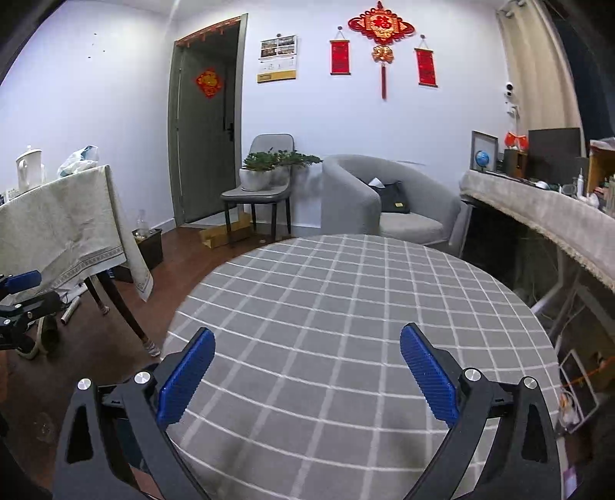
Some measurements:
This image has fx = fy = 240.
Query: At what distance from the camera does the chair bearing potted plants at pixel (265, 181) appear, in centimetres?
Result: 147.2 centimetres.
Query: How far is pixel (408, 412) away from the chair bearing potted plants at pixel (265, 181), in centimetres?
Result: 151.2 centimetres.
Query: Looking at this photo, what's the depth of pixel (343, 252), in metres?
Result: 0.398 metres.
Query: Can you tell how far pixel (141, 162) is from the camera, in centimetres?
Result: 159.5 centimetres.
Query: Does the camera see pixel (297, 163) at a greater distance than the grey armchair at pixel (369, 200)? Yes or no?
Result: Yes.
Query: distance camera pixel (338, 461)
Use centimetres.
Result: 11.0 centimetres.
